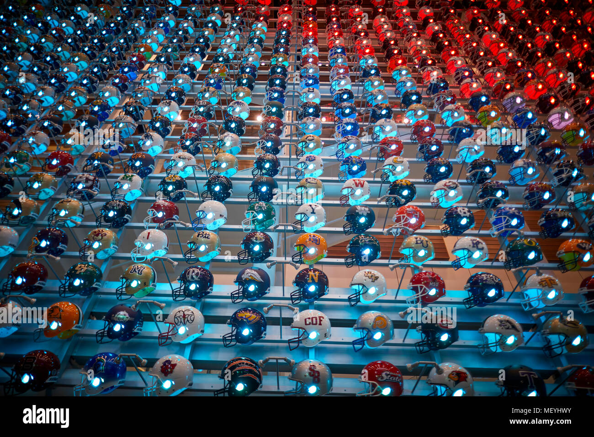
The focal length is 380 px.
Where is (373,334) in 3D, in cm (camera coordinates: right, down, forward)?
(75, 114, 369)

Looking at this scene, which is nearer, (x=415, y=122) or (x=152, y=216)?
(x=152, y=216)

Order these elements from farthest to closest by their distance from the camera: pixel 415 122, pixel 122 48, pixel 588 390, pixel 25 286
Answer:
pixel 122 48, pixel 415 122, pixel 25 286, pixel 588 390

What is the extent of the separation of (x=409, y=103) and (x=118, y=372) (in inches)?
220

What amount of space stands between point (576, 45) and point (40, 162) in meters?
9.68

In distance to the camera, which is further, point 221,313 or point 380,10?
point 380,10

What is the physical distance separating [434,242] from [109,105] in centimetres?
697

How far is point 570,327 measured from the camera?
3.70m

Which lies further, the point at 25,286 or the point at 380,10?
the point at 380,10

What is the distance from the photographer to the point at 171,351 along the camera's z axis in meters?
3.97

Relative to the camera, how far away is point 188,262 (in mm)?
4402

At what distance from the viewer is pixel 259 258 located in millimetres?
4254

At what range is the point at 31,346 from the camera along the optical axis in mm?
4055

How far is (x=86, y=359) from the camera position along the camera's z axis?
4.00m

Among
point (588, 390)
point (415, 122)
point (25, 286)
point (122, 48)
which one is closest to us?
point (588, 390)

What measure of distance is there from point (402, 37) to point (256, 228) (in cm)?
607

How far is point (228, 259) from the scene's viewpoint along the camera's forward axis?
444 centimetres

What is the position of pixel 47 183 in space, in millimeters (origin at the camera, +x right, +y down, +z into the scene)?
(-3433, -474, 5160)

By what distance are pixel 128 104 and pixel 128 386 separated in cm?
448

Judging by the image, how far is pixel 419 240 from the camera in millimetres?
4184

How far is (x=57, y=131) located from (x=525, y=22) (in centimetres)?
917

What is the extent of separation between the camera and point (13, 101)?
6473 millimetres

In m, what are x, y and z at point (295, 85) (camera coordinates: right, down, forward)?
(-0.02, -2.52, 7.14)
